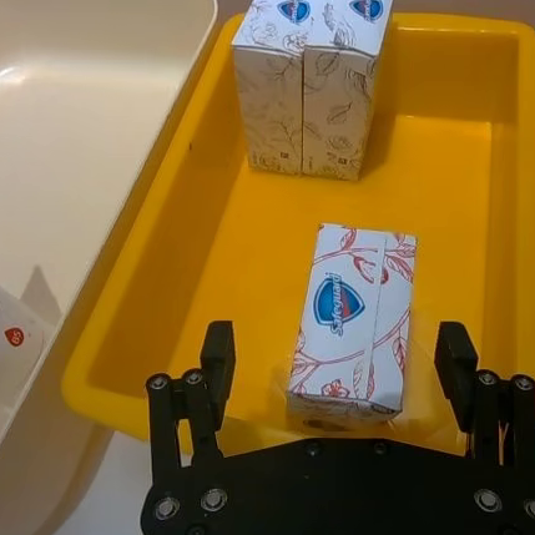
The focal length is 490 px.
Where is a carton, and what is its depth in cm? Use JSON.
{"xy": [349, 358], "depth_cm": 15.0}
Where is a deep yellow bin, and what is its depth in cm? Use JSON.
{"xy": [220, 245], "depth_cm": 29.5}
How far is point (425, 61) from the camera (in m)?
0.29
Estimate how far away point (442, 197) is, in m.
0.30
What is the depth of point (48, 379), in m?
0.19
